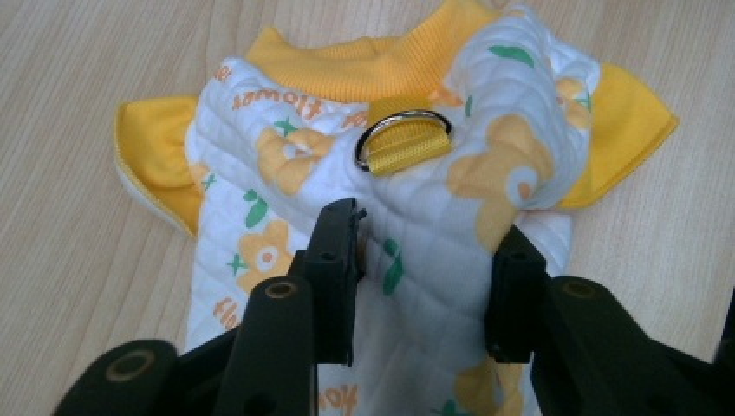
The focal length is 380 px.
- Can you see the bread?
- No
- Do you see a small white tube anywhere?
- No
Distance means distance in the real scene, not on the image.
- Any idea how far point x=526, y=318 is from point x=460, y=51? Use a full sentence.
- Point x=526, y=318 and point x=460, y=51 sit about 7.4 centimeters from each other.
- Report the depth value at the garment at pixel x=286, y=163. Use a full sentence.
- The garment at pixel x=286, y=163 lies at roughly 11.4 centimeters from the camera.
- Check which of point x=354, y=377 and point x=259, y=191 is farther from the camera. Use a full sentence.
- Between point x=354, y=377 and point x=259, y=191, the more distant from the lens is point x=259, y=191.
